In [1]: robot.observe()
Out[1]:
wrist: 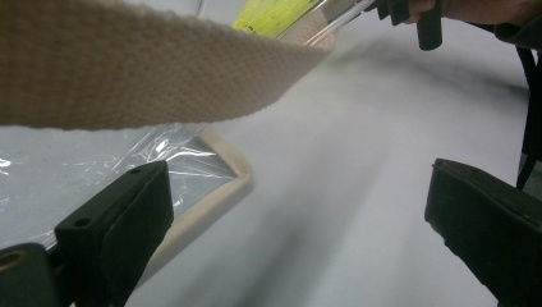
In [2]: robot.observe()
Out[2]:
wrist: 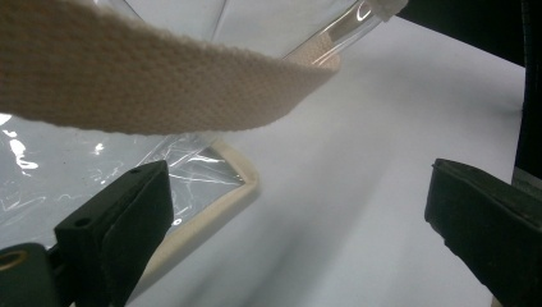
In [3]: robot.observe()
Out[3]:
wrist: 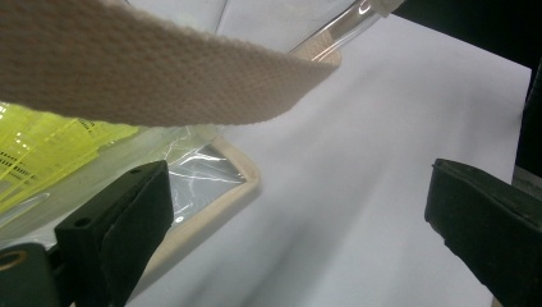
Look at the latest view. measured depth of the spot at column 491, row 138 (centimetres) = 29
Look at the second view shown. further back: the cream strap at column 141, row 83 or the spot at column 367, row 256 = spot at column 367, row 256
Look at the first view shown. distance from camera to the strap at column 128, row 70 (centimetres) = 4
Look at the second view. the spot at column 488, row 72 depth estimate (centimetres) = 43
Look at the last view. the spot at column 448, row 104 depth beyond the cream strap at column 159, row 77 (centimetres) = 28
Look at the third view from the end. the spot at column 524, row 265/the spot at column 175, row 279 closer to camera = spot at column 524, row 265
